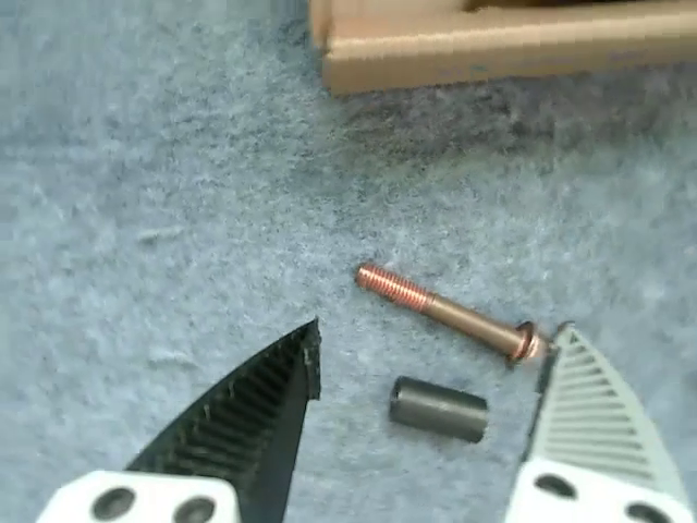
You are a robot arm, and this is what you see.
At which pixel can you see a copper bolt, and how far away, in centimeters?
column 447, row 312, 18 cm
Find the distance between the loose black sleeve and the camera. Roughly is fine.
18 cm
